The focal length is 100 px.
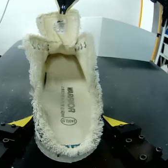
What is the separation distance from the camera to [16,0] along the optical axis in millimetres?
863

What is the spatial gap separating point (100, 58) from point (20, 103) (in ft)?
0.947

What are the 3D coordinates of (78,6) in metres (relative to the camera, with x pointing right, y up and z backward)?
(-0.033, 1.166, -1.226)

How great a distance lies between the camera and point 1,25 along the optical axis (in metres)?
0.987

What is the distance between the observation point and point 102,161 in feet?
0.298

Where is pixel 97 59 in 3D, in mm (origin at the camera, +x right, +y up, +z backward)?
(49, 83, -338)

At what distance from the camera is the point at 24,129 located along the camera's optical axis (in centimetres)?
7.3

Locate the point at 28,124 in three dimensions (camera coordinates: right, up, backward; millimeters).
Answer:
(-51, -40, -82)

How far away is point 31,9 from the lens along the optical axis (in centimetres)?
104.8

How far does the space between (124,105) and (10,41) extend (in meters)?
1.731

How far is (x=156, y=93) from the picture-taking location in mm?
214

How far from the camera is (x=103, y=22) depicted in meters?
0.291

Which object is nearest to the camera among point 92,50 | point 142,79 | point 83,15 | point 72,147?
point 72,147

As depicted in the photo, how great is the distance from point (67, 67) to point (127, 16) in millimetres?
1977

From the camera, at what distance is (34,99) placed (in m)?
0.091

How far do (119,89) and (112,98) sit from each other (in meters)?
0.039

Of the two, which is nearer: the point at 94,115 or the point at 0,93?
the point at 94,115

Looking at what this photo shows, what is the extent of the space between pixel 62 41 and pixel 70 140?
146 millimetres

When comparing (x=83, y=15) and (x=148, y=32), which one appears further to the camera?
(x=83, y=15)

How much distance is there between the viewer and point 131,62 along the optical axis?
0.358 metres

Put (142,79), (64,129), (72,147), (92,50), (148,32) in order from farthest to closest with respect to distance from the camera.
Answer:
(148,32) → (142,79) → (92,50) → (64,129) → (72,147)

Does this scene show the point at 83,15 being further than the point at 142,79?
Yes

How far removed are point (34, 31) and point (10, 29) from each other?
1.296ft
